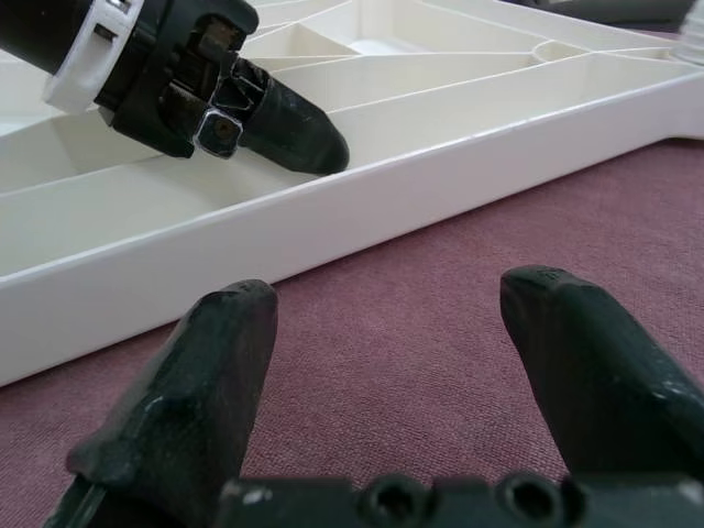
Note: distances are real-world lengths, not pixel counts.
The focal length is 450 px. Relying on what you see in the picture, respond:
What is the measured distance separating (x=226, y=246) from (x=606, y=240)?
0.177 m

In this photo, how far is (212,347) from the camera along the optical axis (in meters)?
0.068

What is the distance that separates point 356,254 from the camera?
0.206m

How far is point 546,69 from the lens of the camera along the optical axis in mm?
262

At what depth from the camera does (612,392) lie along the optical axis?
63 millimetres

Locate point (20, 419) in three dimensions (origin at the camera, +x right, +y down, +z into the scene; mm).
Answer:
(-106, 51, 140)

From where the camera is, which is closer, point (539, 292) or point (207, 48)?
point (539, 292)

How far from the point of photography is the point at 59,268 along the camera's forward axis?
0.131m

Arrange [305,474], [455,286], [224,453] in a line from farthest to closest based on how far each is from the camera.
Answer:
[455,286], [305,474], [224,453]

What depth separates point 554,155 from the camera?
0.214 metres

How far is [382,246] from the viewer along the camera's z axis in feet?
0.694

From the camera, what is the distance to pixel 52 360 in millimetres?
149

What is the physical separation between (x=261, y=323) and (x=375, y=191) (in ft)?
0.330

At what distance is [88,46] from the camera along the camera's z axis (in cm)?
13.8

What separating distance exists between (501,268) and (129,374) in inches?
6.08

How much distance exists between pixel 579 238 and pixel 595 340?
6.51 inches

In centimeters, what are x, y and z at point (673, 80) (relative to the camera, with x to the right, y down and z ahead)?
(16.8, -9.3, 23.6)

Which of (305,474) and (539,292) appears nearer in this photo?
(539,292)

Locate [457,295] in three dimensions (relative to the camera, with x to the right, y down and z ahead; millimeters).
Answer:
(42, 16, 185)

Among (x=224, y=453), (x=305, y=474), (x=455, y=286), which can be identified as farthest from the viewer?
(x=455, y=286)

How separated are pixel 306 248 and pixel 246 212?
0.032m

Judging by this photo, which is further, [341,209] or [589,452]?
[341,209]

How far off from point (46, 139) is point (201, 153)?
0.242 ft
